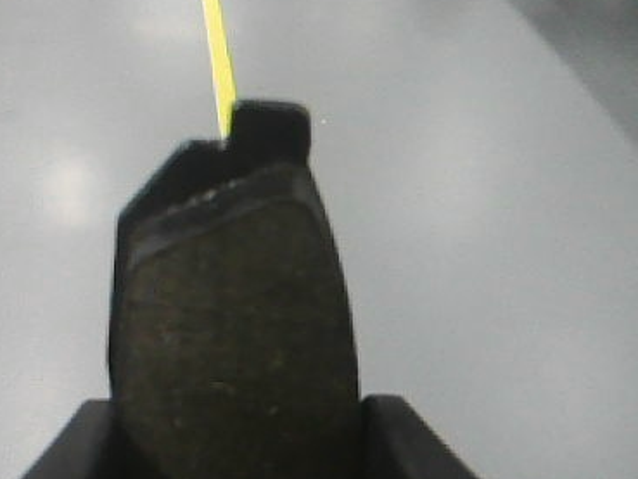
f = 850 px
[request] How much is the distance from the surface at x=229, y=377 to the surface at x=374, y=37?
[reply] It comes to 2.68 m.
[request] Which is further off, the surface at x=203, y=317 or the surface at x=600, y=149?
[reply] Probably the surface at x=600, y=149.
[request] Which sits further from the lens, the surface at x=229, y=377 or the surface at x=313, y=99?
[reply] The surface at x=313, y=99.
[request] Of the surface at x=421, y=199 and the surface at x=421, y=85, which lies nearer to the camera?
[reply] The nearer one is the surface at x=421, y=199.
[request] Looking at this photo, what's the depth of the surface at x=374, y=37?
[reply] It's 2.71 m away.
